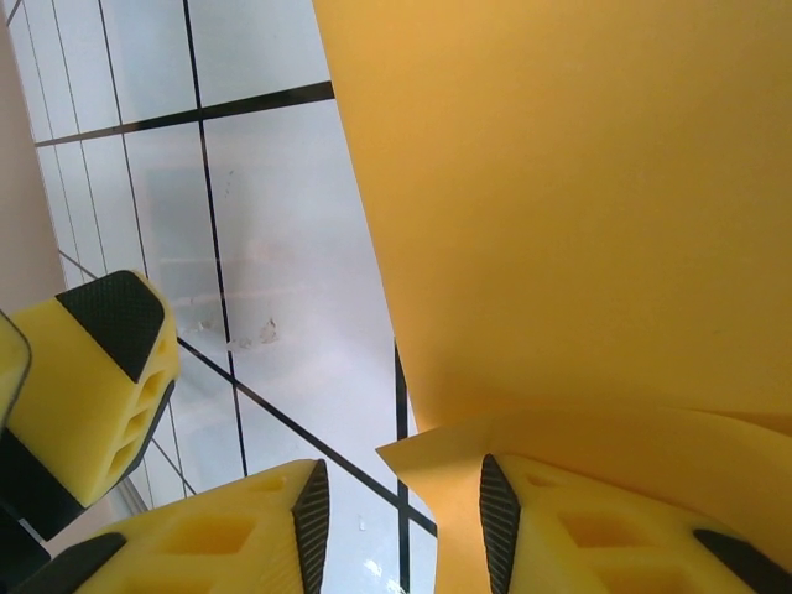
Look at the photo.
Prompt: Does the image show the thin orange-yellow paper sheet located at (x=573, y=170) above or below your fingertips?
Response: above

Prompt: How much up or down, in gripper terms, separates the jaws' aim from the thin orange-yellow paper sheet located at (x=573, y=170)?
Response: up by 5.8 centimetres

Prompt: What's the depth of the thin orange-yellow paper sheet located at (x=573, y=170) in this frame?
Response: 7.1 centimetres

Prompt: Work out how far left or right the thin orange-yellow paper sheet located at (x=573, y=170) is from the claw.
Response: right by 2.4 centimetres

